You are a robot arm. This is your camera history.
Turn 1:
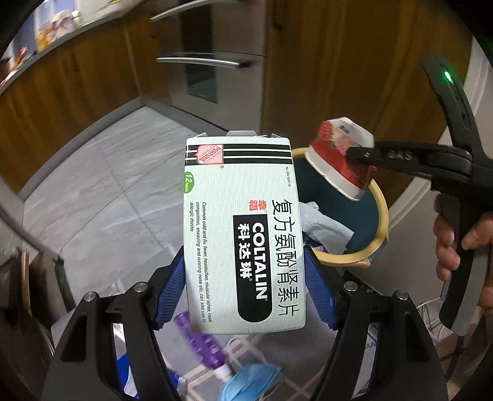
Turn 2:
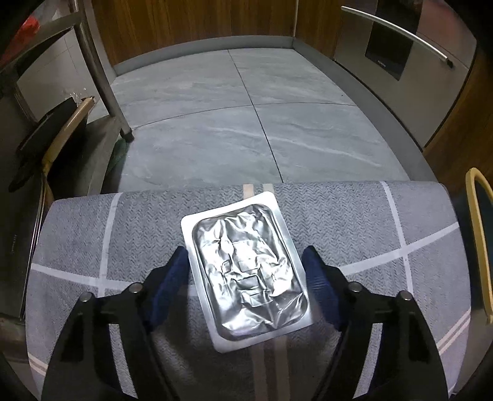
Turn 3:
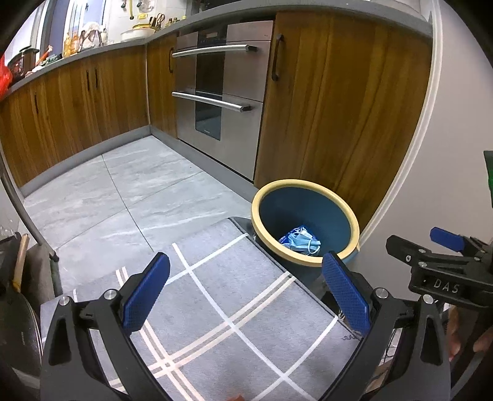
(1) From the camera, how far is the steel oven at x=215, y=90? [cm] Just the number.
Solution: 65.8
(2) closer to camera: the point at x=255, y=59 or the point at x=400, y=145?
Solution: point at x=400, y=145
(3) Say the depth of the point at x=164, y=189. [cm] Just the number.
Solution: 85.7
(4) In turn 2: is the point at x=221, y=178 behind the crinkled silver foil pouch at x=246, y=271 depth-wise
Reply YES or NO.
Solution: YES
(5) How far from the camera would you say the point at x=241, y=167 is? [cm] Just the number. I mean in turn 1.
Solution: 11.7
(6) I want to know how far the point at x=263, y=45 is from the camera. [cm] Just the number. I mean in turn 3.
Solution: 42.9
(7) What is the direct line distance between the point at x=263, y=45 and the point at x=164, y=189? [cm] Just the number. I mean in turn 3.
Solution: 74.4
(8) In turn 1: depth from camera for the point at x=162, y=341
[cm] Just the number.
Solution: 20.7
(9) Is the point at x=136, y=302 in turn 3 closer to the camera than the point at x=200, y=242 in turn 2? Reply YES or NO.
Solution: YES
